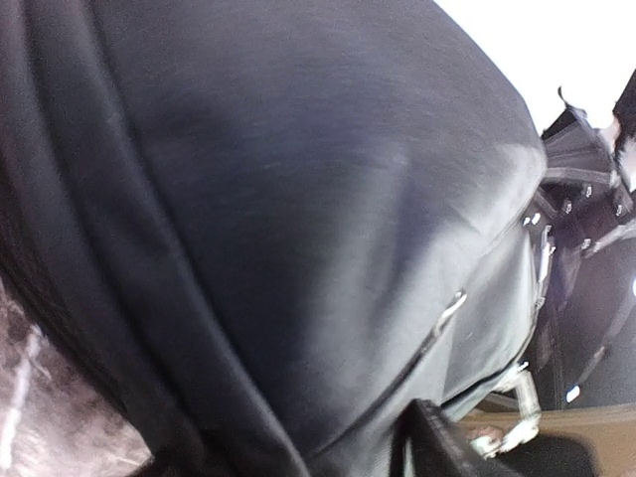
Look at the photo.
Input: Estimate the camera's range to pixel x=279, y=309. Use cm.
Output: About 7.5 centimeters.
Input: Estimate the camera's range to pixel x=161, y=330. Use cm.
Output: About 7.2 centimeters.
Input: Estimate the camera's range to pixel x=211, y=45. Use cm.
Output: About 8.5 centimeters.
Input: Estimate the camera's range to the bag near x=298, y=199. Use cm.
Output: About 8.2 centimeters.
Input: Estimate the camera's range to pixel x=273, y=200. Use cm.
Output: About 8.1 centimeters.
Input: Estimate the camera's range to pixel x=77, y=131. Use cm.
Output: About 7.5 centimeters.
